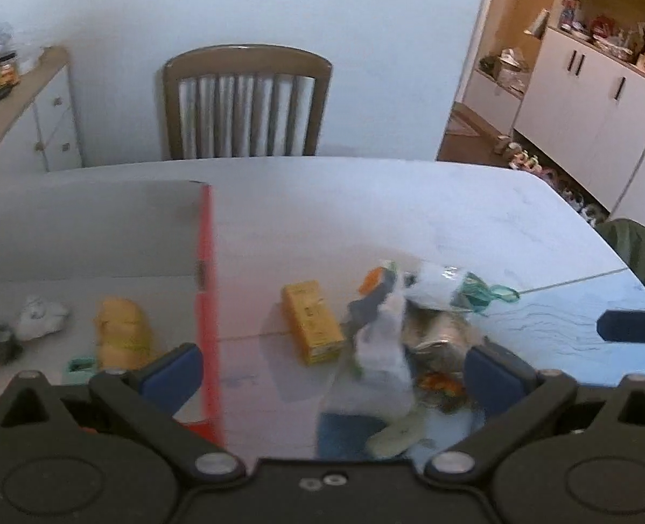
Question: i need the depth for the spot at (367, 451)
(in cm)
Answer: about 28.2 centimeters

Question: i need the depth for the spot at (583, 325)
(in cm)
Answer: about 40.6 centimeters

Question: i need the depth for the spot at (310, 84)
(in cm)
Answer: about 104.5 centimeters

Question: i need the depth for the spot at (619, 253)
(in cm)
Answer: about 57.9 centimeters

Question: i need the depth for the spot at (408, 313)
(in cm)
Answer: about 33.0 centimeters

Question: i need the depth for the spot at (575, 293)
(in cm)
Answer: about 44.7 centimeters

